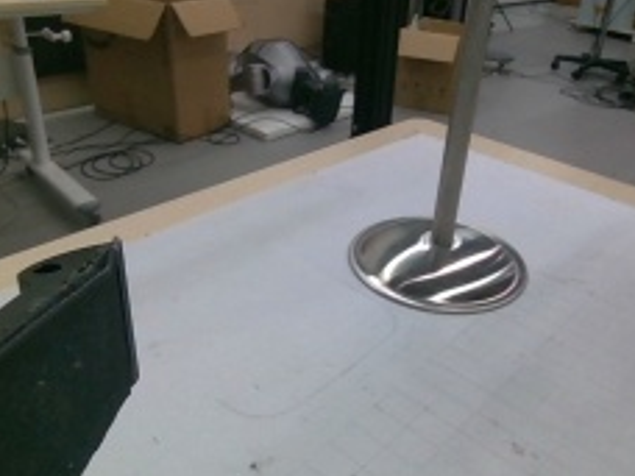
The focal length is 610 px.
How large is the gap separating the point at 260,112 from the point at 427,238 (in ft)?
7.315

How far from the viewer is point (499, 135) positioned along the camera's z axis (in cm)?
269.5

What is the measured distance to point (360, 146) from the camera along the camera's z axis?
0.748m

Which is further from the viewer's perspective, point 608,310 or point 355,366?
point 608,310

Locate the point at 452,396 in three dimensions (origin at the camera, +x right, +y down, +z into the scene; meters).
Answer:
(0.084, 0.098, 0.369)

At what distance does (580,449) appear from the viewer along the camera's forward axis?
0.334m

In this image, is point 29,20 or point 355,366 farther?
point 29,20

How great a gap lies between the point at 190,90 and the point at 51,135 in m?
0.578

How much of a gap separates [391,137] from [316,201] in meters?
0.231

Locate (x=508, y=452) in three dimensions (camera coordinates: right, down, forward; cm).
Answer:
(10.7, 12.0, 33.1)

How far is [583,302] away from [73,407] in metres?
0.453

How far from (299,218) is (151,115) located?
80.03 inches

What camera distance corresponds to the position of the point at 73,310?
7.9 centimetres

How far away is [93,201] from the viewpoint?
179.2cm

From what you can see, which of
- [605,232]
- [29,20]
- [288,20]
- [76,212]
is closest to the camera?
[605,232]

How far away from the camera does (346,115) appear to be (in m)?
2.729

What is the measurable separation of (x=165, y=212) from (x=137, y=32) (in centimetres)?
183.0

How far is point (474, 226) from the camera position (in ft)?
1.844

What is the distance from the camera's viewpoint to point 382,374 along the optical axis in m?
0.383

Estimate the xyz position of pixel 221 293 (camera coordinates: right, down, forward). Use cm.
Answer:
(-7.0, 4.1, 45.6)

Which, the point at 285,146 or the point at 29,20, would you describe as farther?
the point at 285,146

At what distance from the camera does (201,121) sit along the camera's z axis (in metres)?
2.460

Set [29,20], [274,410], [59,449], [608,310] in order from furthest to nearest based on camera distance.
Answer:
[29,20] > [608,310] > [274,410] > [59,449]
